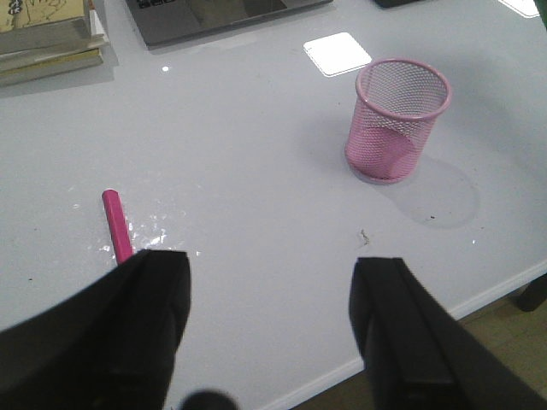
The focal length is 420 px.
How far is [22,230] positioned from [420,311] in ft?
1.416

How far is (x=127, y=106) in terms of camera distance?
527 millimetres

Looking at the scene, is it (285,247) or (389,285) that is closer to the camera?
(389,285)

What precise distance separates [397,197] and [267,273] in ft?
0.527

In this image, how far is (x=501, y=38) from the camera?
2.013ft

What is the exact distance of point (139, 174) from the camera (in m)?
0.461

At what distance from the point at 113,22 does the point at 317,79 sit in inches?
12.94

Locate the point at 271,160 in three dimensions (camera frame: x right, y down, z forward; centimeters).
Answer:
(-0.3, -2.9, 47.3)

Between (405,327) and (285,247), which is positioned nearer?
(405,327)

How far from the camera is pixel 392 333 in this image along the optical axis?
0.082m

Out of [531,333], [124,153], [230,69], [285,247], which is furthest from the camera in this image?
[531,333]

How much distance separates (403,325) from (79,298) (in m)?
0.066

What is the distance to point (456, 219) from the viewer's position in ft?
1.398

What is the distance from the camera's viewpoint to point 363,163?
44.4 centimetres

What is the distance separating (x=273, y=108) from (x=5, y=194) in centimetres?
31.1

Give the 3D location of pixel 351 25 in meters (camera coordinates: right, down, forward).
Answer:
(0.117, -0.243, 0.635)

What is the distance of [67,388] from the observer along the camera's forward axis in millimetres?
69

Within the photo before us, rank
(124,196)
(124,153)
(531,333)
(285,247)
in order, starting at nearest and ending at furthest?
1. (285,247)
2. (124,196)
3. (124,153)
4. (531,333)

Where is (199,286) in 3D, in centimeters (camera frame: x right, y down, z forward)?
(-6.8, 9.1, 38.2)

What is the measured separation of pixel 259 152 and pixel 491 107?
0.296 meters

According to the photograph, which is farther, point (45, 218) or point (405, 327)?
point (45, 218)

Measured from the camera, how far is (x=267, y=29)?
0.627 meters

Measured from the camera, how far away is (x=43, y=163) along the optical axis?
471 mm
